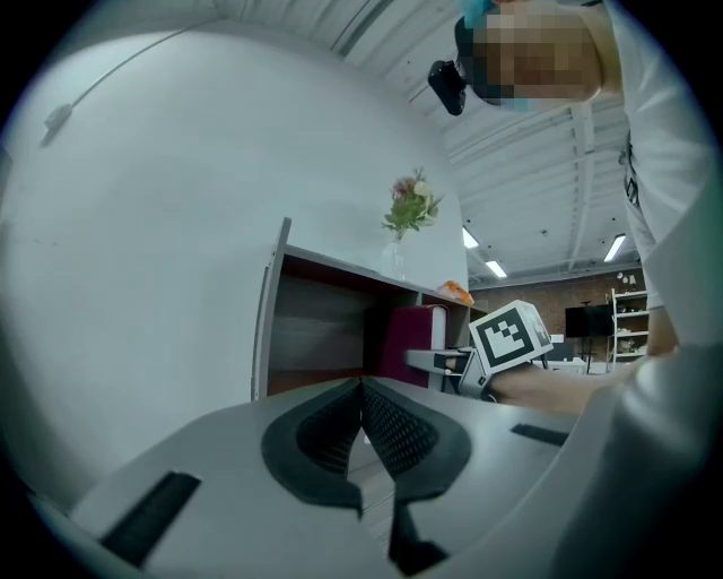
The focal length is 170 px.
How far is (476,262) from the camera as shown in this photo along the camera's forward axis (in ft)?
11.955

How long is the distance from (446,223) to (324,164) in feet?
2.244

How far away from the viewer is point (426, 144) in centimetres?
88.5

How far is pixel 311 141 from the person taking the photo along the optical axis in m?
0.419

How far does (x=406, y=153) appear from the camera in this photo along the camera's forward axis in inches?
27.87

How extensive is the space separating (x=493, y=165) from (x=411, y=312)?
7.359ft

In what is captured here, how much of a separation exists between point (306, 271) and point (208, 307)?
0.209 m

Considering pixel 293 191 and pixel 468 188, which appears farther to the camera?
pixel 468 188

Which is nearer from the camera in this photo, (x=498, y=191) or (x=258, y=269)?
(x=258, y=269)

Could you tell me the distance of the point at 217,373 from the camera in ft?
0.829

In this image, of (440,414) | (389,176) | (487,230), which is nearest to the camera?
(440,414)

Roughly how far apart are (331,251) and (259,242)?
17.5 centimetres

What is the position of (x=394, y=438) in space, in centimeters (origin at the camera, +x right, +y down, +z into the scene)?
(1.7, 7.6, 7.1)

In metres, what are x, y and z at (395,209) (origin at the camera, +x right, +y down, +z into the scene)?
(0.087, -0.209, 0.410)

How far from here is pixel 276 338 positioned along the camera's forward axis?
1.043ft

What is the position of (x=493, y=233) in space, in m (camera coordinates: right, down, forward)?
(2.328, -1.022, 2.511)

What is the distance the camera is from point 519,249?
269.9cm

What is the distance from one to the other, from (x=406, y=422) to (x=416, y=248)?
0.629m

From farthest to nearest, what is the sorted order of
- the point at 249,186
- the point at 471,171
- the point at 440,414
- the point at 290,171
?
the point at 471,171 → the point at 290,171 → the point at 249,186 → the point at 440,414

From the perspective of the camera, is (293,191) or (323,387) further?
(293,191)

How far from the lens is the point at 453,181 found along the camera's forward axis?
1023 mm

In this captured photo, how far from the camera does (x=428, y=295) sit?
1.417 feet

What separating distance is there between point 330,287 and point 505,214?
2984mm
